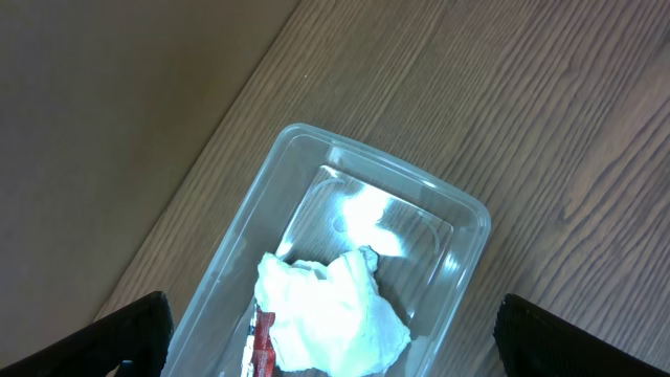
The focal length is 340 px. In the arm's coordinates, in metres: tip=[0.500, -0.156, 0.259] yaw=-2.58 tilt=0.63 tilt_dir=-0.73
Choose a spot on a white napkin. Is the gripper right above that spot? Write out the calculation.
White napkin: at (338, 330)
Where the gripper would land: (383, 265)
Error right in the picture ≈ -0.041 m
Error up in the picture ≈ -0.057 m
Picture right, in the arm's axes = (cos(yaw), sin(yaw)) = (cos(-2.58), sin(-2.58)) = (-0.846, -0.533)
Picture up, in the arm's axes = (-sin(yaw), cos(yaw)) = (0.533, -0.846)
Move = error right × picture right + error up × picture up = -0.041 × (-0.846, -0.533) + (-0.057) × (0.533, -0.846) = (0.004, 0.070) m
New position = tip + move = (0.500, -0.156) + (0.004, 0.070) = (0.504, -0.086) m
Distance to move = √(0.004² + 0.070²) = 0.070 m
Lined up (within 0.02 m)? 0.070 ≥ 0.02, so no
